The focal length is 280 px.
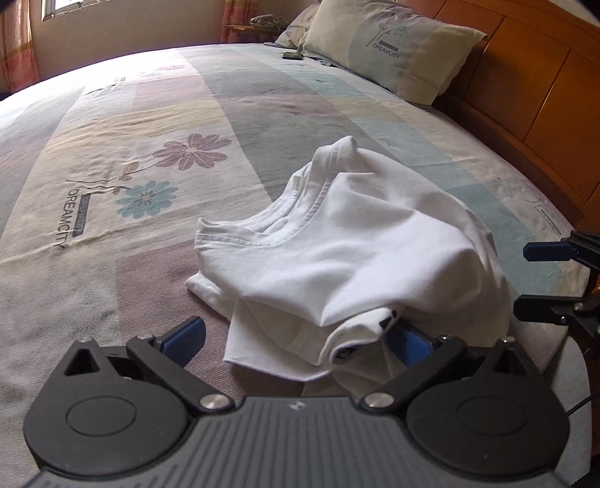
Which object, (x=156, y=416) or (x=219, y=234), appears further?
(x=219, y=234)

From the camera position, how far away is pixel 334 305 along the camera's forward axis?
14.3cm

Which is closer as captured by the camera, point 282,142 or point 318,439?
point 318,439

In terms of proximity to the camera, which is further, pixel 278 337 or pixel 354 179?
pixel 354 179

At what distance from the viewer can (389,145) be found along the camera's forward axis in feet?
1.48

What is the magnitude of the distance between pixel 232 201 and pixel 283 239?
12.7 centimetres

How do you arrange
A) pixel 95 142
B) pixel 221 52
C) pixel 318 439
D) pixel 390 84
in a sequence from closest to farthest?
pixel 318 439 → pixel 95 142 → pixel 390 84 → pixel 221 52

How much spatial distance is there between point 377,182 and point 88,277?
0.26m

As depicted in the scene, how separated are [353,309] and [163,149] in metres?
0.34

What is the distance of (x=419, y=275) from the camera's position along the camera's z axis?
121mm

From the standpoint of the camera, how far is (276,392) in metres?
0.17

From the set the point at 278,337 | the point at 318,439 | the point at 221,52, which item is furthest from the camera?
the point at 221,52

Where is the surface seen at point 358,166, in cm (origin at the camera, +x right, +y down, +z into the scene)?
(4.9, -6.9, 21.2)

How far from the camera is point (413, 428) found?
0.154 feet

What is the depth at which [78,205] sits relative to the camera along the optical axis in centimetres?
24.8

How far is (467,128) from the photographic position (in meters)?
0.69

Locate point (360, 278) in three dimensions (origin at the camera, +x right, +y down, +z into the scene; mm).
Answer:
(34, 14, 147)

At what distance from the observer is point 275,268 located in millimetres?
170

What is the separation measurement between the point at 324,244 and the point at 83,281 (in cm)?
20.7

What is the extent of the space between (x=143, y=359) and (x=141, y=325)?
13.2 cm

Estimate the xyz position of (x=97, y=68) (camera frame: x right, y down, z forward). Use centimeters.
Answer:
(-80.4, -74.4, 71.4)

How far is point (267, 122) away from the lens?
1.387 feet

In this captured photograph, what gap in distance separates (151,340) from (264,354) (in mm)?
81
